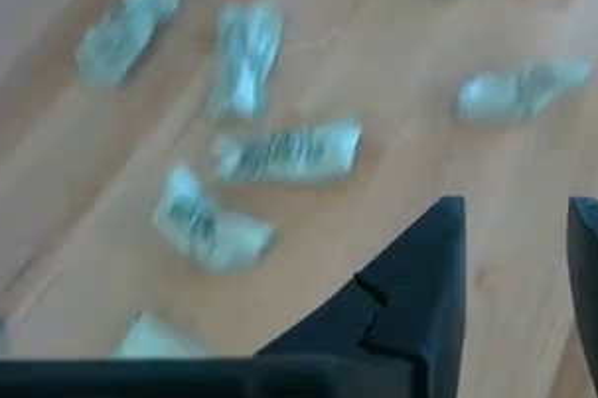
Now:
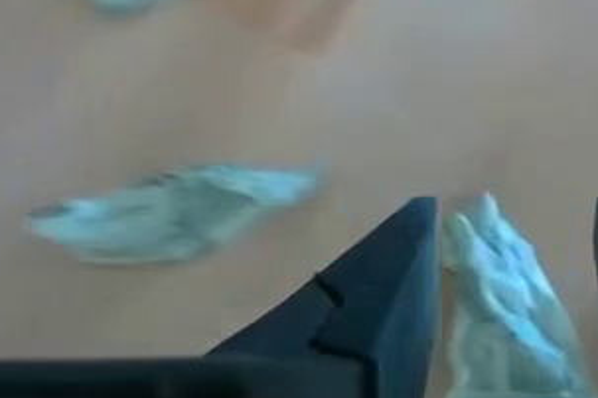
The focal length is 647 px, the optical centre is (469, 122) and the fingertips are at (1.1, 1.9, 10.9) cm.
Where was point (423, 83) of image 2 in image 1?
out of view
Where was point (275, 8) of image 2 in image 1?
out of view
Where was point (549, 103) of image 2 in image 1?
out of view
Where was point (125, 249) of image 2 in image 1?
[494, 117]
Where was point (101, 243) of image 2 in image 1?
[481, 109]
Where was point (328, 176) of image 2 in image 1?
[593, 71]
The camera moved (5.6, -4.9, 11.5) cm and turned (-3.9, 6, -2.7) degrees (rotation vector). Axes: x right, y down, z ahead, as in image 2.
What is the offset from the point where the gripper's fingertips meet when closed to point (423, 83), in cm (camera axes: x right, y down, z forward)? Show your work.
In image 1: out of view, so can't triangulate
Depth by eye ≈ 17.3 cm
Right of the camera = (x − centre x) × depth ÷ focal length = (423 − 469) × 17.3 ÷ 647 = -1.2 cm
Down from the camera = (y − centre y) × depth ÷ focal length = (83 − 122) × 17.3 ÷ 647 = -1.0 cm
From the fingertips = (right, down, depth) − fingertips = (-1.2, -1.0, 17.3) − (1.1, 1.9, 10.9) = (-2.3, -2.9, 6.4) cm
Between the fingers? no
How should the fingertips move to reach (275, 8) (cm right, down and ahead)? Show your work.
In image 1: out of view, so can't triangulate
Depth by eye ≈ 17.7 cm
Right of the camera = (x − centre x) × depth ÷ focal length = (275 − 469) × 17.7 ÷ 647 = -5.3 cm
Down from the camera = (y − centre y) × depth ÷ focal length = (8 − 122) × 17.7 ÷ 647 = -3.1 cm
From the fingertips = (right, down, depth) − fingertips = (-5.3, -3.1, 17.7) − (1.1, 1.9, 10.9) = (-6.4, -5.0, 6.8) cm
Between the fingers? no
